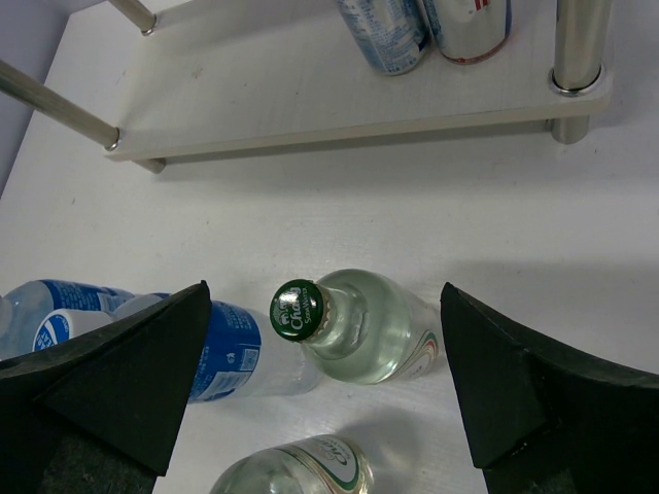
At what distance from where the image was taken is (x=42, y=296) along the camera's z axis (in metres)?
0.263

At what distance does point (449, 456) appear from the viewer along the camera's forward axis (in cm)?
28.2

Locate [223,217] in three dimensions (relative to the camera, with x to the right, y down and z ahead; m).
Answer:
(-0.124, -0.030, 0.442)

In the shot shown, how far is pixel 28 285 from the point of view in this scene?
0.885 feet

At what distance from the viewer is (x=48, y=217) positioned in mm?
602

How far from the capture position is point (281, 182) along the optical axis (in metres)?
0.419

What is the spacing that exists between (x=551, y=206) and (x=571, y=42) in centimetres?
12.0

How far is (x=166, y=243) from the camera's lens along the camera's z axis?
0.472 meters

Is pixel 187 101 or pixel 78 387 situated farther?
pixel 187 101

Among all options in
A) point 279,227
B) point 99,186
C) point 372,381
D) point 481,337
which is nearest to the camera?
point 481,337

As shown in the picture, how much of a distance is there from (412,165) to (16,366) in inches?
12.77

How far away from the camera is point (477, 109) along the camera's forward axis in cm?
27.6

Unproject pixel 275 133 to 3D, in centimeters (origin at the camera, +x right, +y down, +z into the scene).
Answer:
(-5.4, -9.8, 35.3)

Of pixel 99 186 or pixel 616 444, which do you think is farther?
pixel 99 186

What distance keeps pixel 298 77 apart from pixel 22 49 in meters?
0.672

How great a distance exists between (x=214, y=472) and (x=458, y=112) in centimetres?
36.3

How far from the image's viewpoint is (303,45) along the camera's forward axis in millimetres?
368

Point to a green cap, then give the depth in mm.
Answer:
(298,311), 173 mm
